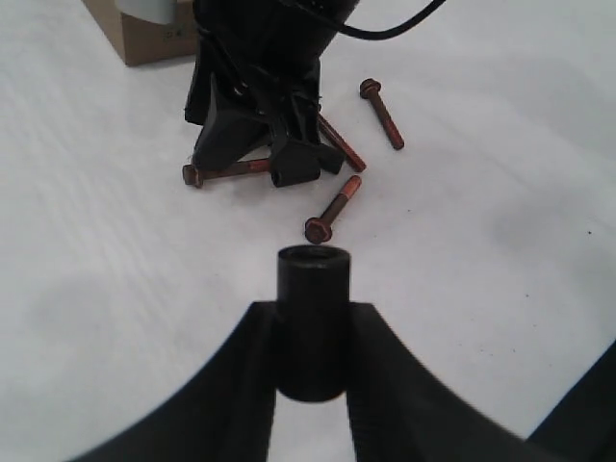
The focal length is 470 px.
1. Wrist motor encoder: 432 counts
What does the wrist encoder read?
The wrist motor encoder reads 432 counts.
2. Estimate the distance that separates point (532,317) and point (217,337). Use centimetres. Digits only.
22.7
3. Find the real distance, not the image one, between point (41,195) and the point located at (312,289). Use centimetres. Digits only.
27.2
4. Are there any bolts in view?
Yes, several bolts are lying on the surface.
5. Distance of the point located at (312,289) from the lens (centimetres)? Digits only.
10.4
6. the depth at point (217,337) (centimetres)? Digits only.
28.4
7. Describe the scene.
Several reddish-brown bolts lie on a pale surface, with a black gripper-like shape reaching over them from the top. A black cylindrical object is near the bottom center, and part of a brown box shows at the top left.
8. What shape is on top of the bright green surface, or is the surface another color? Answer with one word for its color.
White
